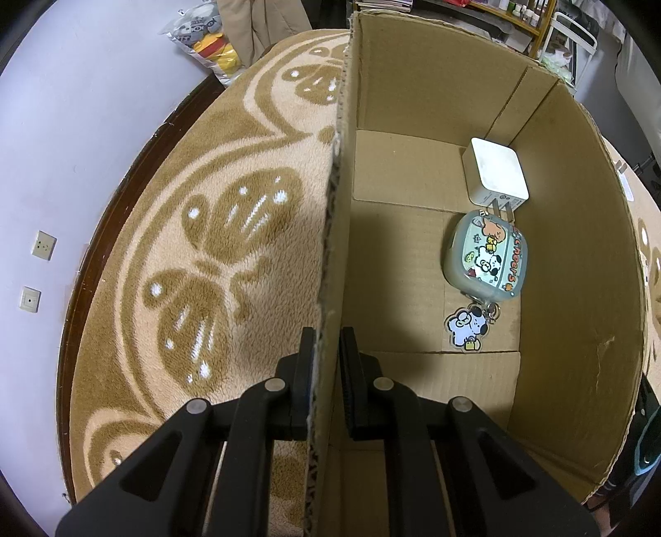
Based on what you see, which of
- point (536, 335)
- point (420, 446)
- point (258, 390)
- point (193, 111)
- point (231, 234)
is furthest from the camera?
point (193, 111)

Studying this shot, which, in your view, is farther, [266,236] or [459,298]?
[266,236]

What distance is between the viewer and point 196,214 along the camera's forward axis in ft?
0.671

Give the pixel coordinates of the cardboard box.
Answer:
(578, 231)

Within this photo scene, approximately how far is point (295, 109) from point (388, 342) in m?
0.238

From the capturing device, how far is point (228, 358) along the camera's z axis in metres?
0.164

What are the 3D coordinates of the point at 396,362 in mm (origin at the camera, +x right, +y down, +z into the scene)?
(43, 57, 146)

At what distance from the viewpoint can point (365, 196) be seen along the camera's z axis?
0.173 meters

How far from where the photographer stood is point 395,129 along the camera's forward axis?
0.587 ft

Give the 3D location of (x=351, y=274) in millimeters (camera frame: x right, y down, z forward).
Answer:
(15, 3, 161)

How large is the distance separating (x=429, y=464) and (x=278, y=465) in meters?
0.142

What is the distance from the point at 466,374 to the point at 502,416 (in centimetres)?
5.4

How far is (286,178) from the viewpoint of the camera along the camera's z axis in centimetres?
20.2

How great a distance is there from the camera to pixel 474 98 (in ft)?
0.411

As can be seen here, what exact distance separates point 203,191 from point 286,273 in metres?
0.120

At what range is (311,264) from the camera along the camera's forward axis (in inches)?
6.96

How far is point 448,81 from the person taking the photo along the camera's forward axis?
119mm
